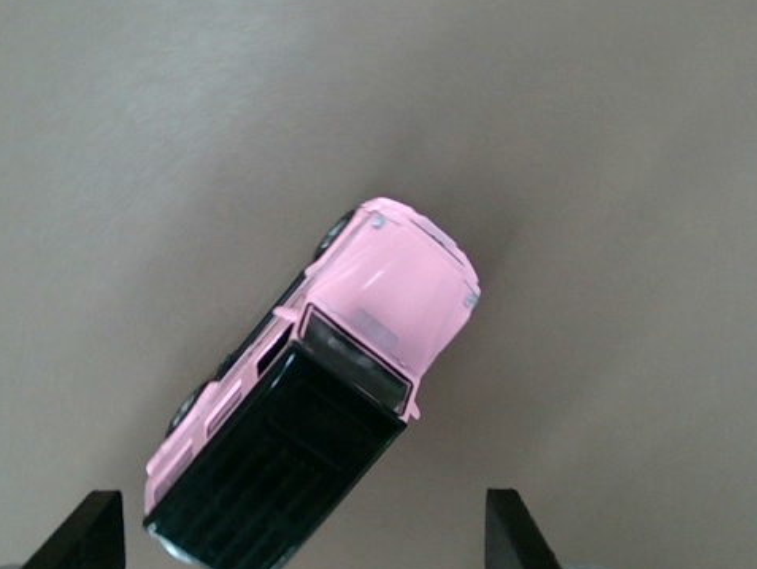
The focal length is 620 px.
For alignment with the small pink jeep toy located at <267, 447>, the direction of travel is left.
